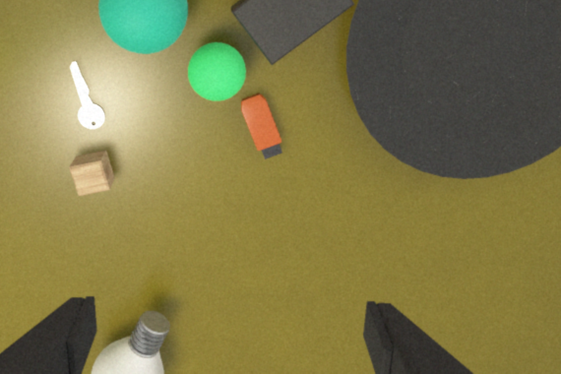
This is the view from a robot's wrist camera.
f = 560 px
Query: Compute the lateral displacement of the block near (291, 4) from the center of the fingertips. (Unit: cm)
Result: right 3.7 cm
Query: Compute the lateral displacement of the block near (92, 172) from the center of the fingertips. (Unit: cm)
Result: left 10.2 cm
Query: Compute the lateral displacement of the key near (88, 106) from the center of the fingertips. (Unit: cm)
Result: left 10.7 cm
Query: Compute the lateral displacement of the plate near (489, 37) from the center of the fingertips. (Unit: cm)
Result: right 18.0 cm
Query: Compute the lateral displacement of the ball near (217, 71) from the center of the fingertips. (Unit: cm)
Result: left 1.1 cm
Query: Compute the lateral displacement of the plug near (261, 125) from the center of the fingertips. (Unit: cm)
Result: right 2.0 cm
